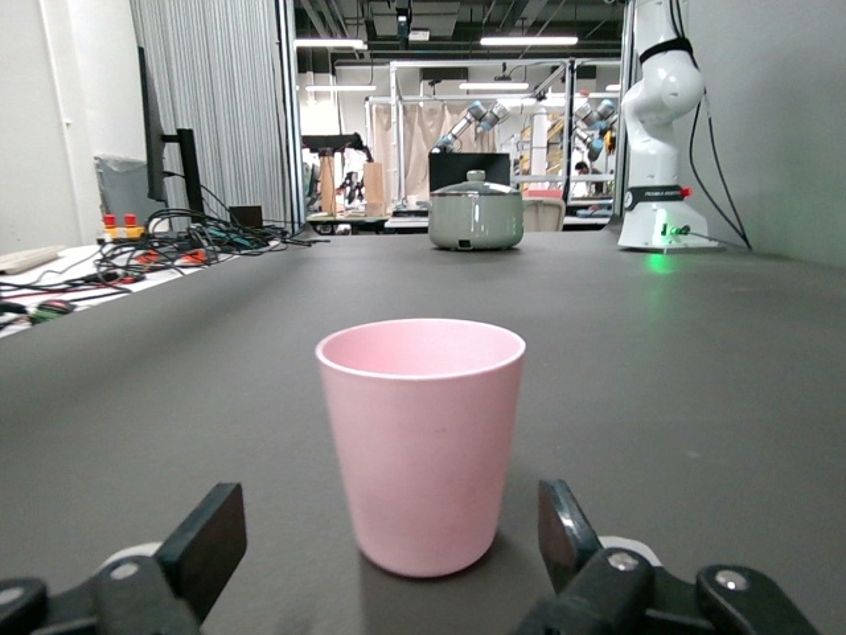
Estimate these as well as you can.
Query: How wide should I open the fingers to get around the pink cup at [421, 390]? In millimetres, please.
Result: About 62 millimetres, judging by the image.
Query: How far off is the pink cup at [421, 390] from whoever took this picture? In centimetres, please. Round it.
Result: Somewhere near 16 centimetres.
